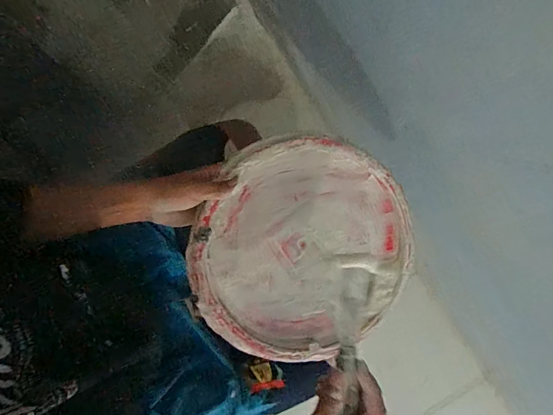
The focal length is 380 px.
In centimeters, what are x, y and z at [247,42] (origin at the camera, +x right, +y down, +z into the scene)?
(-7.5, -42.4, 96.8)

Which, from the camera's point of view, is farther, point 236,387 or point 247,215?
point 236,387

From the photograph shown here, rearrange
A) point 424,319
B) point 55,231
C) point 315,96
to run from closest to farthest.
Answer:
point 55,231
point 315,96
point 424,319

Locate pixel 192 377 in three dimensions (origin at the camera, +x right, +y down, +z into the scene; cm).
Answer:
(-12.8, 25.8, 56.9)

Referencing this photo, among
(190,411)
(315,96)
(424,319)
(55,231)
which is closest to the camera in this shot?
(55,231)

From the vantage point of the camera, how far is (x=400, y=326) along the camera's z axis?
1.03m

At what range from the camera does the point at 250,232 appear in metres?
0.50

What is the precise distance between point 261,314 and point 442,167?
2.371ft

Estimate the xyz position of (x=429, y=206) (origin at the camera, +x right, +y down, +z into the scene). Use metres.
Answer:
(0.426, -0.004, 1.041)

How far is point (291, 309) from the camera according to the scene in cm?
52.3

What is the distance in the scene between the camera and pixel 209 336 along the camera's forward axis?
1.936 ft

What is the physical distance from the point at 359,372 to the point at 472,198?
78.2 cm

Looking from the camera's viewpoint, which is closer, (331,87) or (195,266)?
(195,266)

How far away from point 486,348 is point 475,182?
1.353 ft

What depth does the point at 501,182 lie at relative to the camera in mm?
951

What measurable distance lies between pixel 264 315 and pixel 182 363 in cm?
16.5

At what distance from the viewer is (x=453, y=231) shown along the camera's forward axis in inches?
40.15

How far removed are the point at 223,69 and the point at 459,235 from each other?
77.1 cm

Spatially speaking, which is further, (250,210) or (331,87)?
(331,87)

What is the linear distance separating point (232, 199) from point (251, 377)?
0.30 meters

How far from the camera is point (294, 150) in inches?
18.93

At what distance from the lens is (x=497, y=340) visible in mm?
913

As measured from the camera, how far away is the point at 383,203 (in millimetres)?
532
